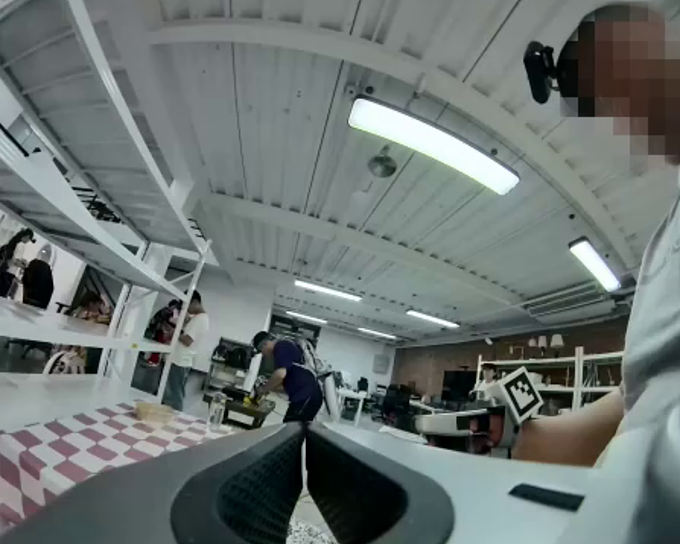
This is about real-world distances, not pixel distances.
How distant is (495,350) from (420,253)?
9.703 ft

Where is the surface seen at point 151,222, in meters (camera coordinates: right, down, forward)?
(-1.351, -0.422, 1.366)

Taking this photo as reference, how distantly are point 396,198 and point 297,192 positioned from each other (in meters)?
1.061

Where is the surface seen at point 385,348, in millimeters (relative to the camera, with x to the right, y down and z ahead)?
(1138, 1825, 5366)

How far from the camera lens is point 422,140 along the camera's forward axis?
1.369m

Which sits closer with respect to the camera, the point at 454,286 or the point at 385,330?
the point at 454,286

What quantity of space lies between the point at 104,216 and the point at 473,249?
7.588 metres

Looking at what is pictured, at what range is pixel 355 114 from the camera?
4.232 feet

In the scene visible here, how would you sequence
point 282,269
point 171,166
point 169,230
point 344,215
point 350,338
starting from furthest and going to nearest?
point 350,338, point 282,269, point 344,215, point 171,166, point 169,230

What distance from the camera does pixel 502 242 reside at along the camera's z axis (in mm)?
2581

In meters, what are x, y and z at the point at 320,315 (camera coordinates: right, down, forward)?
(-0.441, 0.982, 5.152)

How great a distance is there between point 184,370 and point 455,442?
2.642 m

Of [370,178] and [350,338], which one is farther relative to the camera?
[350,338]

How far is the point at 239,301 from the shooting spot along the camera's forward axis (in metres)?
5.091

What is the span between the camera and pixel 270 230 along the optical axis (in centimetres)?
332.8

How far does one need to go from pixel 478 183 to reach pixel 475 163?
0.675 m

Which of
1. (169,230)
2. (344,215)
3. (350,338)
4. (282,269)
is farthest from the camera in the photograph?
(350,338)

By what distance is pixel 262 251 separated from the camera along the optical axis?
4.014 meters

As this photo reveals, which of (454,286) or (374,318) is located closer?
(454,286)

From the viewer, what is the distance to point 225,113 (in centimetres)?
167.5

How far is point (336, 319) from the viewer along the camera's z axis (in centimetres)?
515.2

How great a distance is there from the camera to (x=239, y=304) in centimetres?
506.9

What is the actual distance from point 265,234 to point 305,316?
2.370m
